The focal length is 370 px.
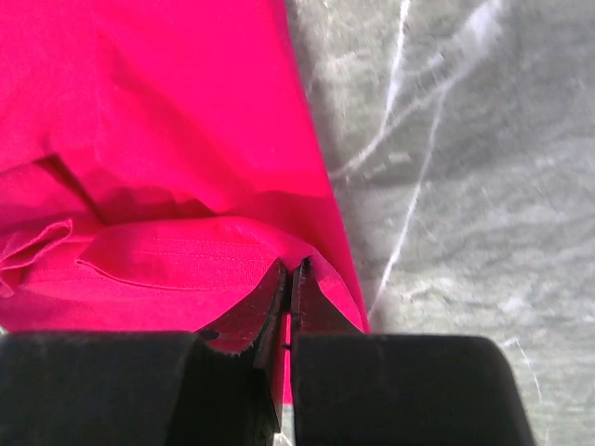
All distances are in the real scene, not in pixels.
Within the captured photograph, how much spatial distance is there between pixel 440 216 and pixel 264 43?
0.11 m

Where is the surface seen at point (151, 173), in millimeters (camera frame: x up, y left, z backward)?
(22, 70, -165)

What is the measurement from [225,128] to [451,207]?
0.11 metres

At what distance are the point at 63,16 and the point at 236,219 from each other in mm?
104

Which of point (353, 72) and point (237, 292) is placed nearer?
point (353, 72)

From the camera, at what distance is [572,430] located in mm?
249

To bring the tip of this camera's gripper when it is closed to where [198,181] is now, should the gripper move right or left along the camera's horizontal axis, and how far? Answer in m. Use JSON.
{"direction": "left", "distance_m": 0.043}

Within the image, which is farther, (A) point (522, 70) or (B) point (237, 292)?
(B) point (237, 292)

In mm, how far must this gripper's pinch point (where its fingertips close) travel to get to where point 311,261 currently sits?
10

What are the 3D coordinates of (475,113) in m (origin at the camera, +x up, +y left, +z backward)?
(0.042, -0.067, -0.142)

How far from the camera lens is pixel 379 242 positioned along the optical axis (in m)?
0.18

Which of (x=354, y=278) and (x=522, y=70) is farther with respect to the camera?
(x=354, y=278)

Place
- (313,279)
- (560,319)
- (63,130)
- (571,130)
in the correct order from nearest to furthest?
(313,279) < (571,130) < (63,130) < (560,319)

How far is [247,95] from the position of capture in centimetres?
14.7

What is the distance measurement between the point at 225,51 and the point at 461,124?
9.7 cm

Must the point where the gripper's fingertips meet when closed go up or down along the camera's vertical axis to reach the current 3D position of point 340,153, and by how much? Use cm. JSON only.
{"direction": "up", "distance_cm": 4.8}

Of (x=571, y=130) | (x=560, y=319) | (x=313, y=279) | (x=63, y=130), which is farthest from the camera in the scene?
(x=560, y=319)

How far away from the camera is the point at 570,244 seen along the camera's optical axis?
168 mm

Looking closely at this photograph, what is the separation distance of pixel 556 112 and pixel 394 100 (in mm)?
60

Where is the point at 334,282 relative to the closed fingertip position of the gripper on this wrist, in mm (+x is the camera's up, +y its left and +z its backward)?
(-9, -19, -17)

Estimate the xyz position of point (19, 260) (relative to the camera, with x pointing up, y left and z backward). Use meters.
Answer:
(-0.022, 0.157, -0.199)

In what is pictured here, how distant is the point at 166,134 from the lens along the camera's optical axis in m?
0.16

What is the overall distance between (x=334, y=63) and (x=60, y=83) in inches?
4.46

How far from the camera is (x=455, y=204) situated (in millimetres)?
166

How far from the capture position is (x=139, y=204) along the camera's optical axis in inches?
7.05

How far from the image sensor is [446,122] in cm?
14.6

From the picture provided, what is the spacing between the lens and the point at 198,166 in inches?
6.39
